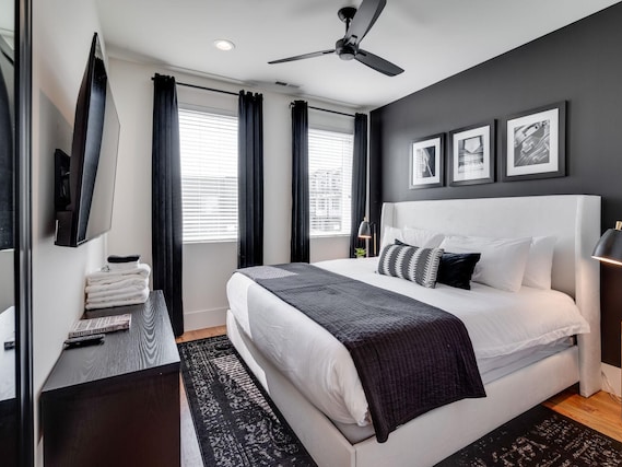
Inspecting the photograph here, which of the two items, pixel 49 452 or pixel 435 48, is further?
pixel 435 48

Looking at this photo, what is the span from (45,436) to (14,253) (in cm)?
66

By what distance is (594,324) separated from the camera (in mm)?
2288

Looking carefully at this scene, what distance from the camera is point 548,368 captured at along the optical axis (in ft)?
6.78

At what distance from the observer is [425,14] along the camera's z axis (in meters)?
2.44

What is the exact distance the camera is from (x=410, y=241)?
3240 millimetres

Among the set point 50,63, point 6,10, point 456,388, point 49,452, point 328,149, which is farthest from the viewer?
point 328,149

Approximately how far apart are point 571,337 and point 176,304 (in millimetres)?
3509

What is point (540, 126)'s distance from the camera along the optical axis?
2724 mm

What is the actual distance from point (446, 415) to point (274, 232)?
288cm

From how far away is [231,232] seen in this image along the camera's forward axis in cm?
385

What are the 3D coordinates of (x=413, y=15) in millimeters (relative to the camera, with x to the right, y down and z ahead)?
(798, -1686, 2462)

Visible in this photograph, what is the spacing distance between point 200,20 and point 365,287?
8.08 ft

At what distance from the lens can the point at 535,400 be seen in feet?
6.61

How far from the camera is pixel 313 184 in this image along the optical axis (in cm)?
436

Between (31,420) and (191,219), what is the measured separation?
9.30 feet

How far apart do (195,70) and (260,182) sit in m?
1.35

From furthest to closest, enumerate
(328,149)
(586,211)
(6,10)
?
(328,149) → (586,211) → (6,10)

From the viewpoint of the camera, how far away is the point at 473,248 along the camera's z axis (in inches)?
105

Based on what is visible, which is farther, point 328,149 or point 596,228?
point 328,149

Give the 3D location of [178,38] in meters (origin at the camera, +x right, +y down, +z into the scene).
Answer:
(-1.16, -1.71, 2.84)

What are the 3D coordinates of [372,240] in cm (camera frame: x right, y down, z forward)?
(88, 9, 455)
